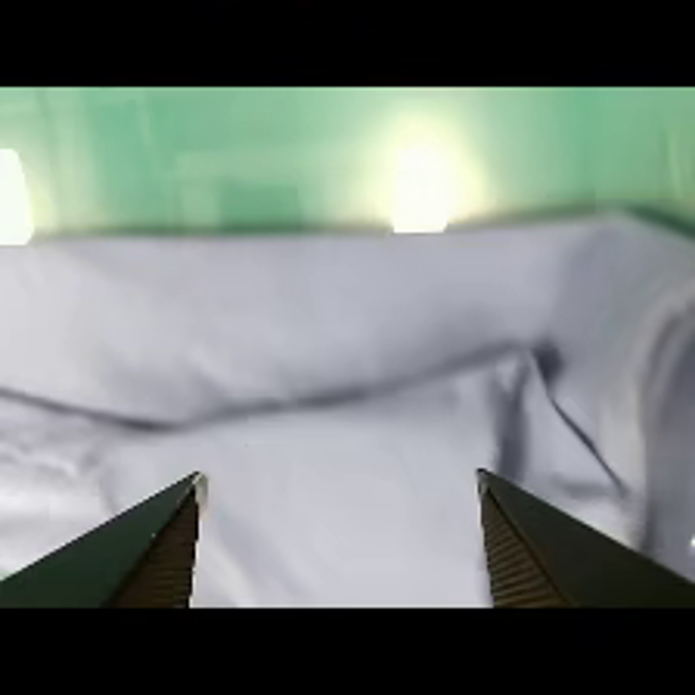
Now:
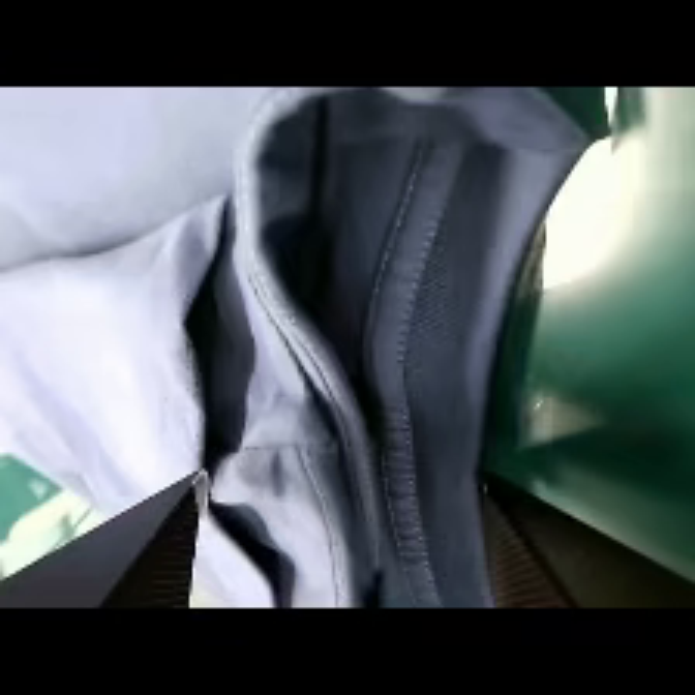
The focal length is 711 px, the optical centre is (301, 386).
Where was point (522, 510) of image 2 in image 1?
on the gripper
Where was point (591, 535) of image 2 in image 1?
on the gripper
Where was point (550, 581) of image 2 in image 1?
on the gripper
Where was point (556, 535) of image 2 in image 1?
on the gripper
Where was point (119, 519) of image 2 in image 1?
on the gripper
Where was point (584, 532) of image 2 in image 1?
on the gripper
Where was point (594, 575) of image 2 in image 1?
on the gripper
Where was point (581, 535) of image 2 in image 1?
on the gripper
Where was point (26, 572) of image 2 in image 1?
on the gripper
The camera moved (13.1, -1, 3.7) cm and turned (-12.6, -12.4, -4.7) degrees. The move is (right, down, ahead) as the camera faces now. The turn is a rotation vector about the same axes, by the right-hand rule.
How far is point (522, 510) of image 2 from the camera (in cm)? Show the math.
Match in image 1: it moves with the camera, so can't triangulate
Depth ≈ 14.5 cm
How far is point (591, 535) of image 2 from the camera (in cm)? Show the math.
Match in image 1: it moves with the camera, so can't triangulate
Depth ≈ 13.2 cm
